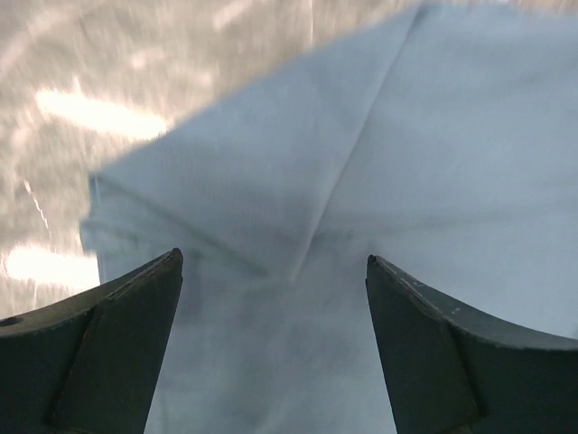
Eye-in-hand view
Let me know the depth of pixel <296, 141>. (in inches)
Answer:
Looks like 7.4 in.
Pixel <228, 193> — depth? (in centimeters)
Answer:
Roughly 18.1 cm from the viewpoint.
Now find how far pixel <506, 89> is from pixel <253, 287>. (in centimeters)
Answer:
I get 19.8 cm.
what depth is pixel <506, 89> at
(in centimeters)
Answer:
Maybe 22.0 cm.
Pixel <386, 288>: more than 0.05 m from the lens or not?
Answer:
yes
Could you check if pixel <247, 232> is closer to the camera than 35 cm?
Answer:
yes
